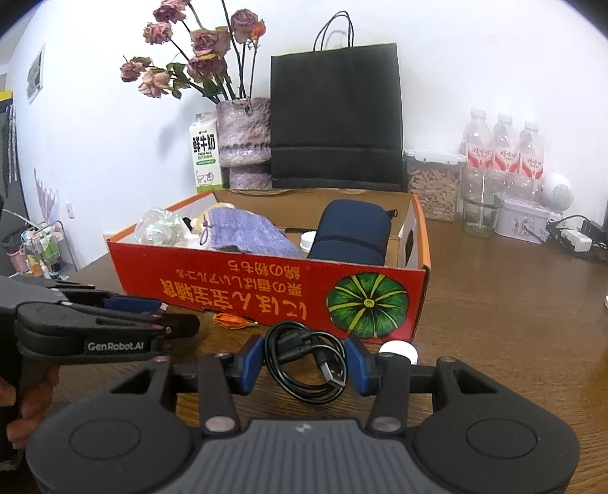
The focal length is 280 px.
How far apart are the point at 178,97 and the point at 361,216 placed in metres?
0.519

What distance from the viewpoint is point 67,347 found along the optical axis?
0.096 metres

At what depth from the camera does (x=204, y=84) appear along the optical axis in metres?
0.494

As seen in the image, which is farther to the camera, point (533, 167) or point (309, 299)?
point (533, 167)

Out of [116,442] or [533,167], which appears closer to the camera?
[116,442]

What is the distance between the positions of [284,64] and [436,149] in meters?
0.360

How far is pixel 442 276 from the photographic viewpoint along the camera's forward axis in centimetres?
30.9

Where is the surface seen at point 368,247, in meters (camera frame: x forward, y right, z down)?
(0.250, 0.057, -0.025)

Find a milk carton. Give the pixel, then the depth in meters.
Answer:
(205, 154), 0.609 meters

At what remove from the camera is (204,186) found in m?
0.648

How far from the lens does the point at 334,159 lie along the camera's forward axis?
50.1cm

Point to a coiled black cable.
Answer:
(304, 365)

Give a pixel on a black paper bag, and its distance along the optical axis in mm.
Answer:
(336, 118), 463 mm

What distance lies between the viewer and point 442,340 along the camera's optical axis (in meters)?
0.215

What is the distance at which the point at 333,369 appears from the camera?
5.34 inches

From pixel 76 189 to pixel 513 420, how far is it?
1671 mm

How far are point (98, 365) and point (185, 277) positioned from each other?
4.77 inches

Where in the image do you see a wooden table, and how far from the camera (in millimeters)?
[494,304], 251 millimeters

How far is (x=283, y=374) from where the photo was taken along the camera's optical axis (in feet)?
0.440

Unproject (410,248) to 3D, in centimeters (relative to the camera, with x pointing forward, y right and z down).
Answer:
(27.8, 10.9, -2.7)
